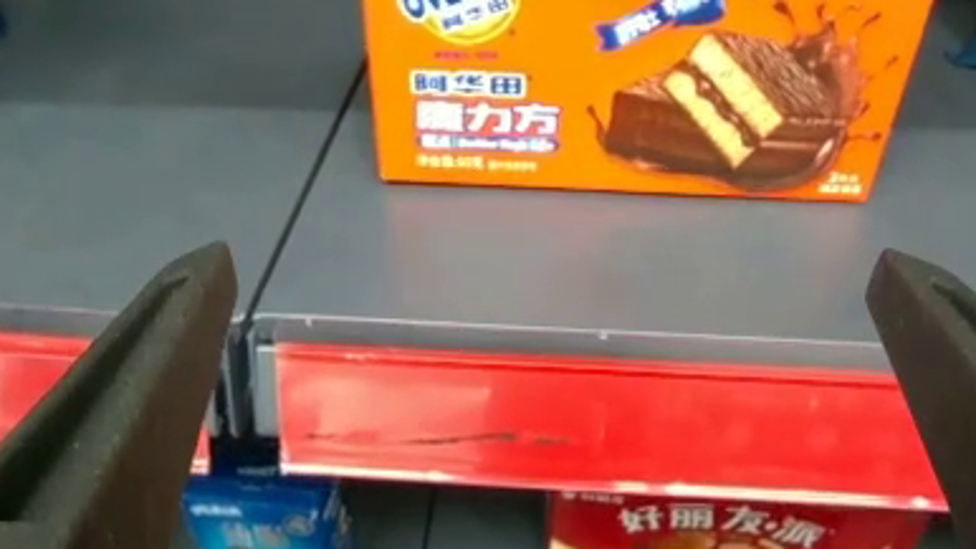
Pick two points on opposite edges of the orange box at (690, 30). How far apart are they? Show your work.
Physical size ≈ 18.5 cm
Edge pixels: (365, 23), (918, 35)
Size in the image = √((918 − 365)² + (35 − 23)²) = 553 px
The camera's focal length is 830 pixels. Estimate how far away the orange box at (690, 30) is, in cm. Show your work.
Depth = focal length × physical size ÷ size in the image = 830 × 18.5 ÷ 553 = 27.8 cm
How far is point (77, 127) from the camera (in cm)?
35.5
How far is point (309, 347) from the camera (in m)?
0.255
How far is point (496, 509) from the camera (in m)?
0.689
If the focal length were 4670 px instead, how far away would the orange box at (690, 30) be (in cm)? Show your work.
Depth = focal length × physical size ÷ size in the image = 4670 × 18.5 ÷ 553 = 156.2 cm
